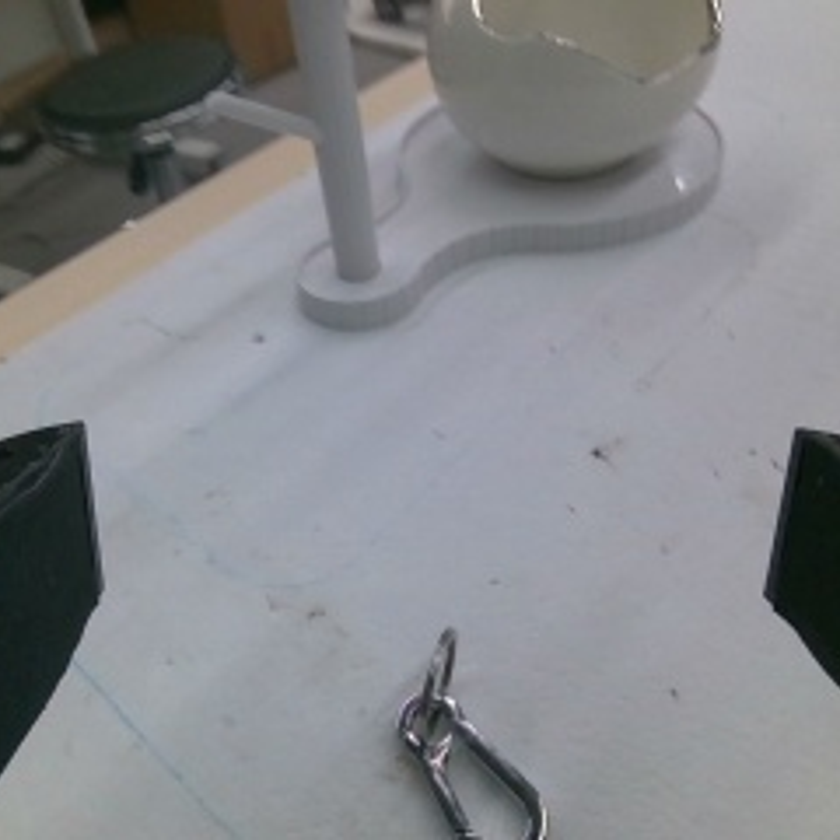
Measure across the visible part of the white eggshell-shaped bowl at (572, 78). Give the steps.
Physical size ≈ 11.9 cm
Edges: (435, 89), (701, 89)
Size in the image = 701 - 435 = 266 px
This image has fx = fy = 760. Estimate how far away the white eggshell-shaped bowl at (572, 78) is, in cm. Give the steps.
Depth = focal length × physical size / size in the image = 760 × 11.9 / 266 = 34.0 cm
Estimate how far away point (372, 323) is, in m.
0.335
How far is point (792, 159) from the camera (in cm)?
39.2
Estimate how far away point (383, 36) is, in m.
2.083
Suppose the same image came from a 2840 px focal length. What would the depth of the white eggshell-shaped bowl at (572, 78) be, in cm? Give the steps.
Depth = focal length × physical size / size in the image = 2840 × 11.9 / 266 = 127.1 cm
